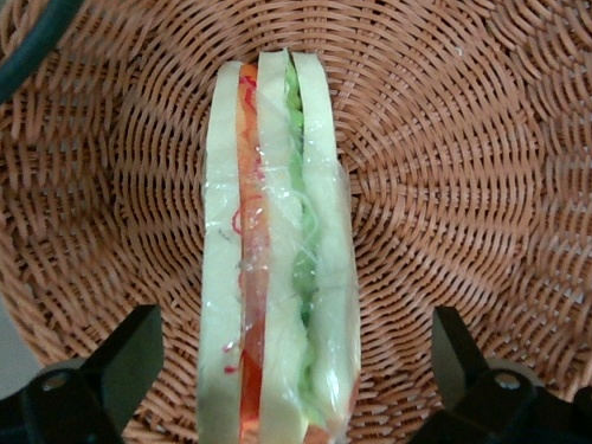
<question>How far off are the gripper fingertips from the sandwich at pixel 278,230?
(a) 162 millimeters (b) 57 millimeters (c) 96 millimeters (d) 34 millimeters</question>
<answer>(d) 34 millimeters</answer>
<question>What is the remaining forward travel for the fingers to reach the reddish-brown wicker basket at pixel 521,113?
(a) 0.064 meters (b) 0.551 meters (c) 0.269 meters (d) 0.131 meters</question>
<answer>(a) 0.064 meters</answer>
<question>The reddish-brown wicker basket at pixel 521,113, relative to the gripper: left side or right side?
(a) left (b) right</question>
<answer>(b) right</answer>
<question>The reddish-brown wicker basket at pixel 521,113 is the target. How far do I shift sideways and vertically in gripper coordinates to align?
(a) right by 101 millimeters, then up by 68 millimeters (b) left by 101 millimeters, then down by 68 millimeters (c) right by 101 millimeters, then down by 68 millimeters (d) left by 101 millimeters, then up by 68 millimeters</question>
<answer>(a) right by 101 millimeters, then up by 68 millimeters</answer>
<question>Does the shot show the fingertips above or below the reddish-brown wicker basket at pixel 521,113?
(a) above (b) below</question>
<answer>(b) below</answer>
